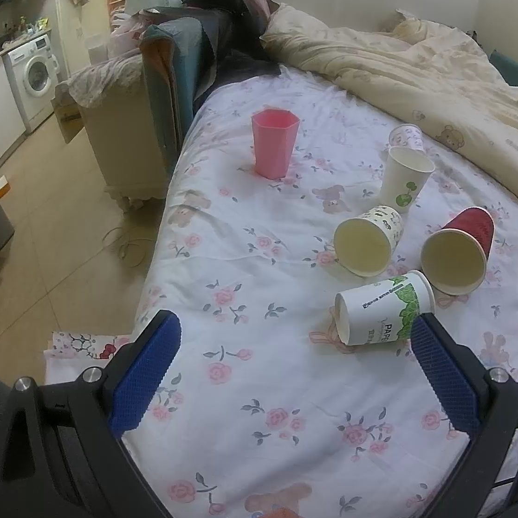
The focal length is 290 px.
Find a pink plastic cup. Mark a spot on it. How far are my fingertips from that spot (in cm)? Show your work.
Where the fingertips would meet: pixel (294, 308), depth ~ 13.1 cm
Pink plastic cup: pixel (273, 126), depth ~ 40.3 cm
Ahead = object depth - fingertip depth = 40.3 - 13.1 = 27.2 cm
Right of the fingertips ~ -3.2 cm
Down from the fingertips ~ -19.5 cm
Distance = sqrt(ahead**2 + right**2 + down**2) = sqrt(27.2**2 + (-3.2)**2 + (-19.5)**2) = 33.6 cm
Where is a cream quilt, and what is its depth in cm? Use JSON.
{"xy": [425, 73], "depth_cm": 72.1}
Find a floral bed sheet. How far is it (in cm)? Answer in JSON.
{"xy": [265, 415], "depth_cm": 20.1}
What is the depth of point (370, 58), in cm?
69.9
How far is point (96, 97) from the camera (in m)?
0.545
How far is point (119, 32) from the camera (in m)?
0.572
